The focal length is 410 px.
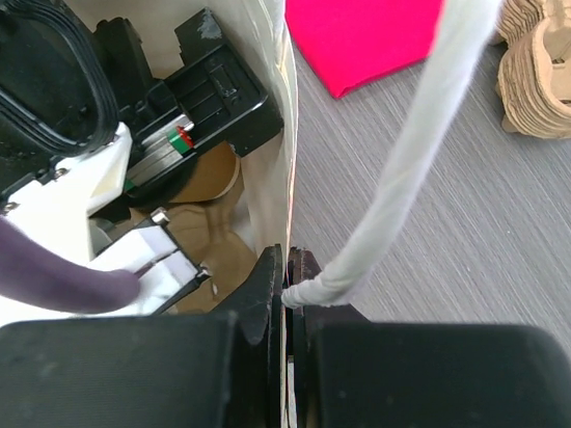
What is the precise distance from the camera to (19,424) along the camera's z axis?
0.030 m

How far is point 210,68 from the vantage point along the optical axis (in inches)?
6.34

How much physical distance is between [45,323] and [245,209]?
0.336 m

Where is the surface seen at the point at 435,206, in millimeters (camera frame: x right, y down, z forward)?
(158, -8, 422)

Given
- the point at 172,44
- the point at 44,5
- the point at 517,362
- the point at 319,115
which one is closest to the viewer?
the point at 517,362

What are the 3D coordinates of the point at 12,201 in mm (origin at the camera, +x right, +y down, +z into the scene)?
(-92, -4, 138)

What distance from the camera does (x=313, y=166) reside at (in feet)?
1.358

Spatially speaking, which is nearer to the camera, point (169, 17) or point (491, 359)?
point (491, 359)

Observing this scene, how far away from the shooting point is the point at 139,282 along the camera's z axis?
0.313 feet

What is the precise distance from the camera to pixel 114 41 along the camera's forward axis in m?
0.160

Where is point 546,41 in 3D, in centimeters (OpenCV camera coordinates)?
(25.2, -16.7, 37.9)

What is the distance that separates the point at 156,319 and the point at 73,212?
9.6 centimetres

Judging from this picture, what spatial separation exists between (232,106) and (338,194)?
27.7 centimetres

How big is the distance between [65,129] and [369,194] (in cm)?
32.2

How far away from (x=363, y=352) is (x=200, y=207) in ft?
1.016

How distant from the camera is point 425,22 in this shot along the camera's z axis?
0.432 meters

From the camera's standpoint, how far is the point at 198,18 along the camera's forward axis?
0.188 m

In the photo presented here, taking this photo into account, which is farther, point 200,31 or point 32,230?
point 200,31

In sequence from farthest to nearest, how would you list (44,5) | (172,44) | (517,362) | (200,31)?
(172,44) > (200,31) > (44,5) > (517,362)

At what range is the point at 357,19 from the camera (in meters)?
0.424

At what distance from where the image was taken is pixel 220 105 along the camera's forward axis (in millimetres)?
150

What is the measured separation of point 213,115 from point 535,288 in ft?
1.351

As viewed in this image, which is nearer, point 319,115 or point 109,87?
point 109,87
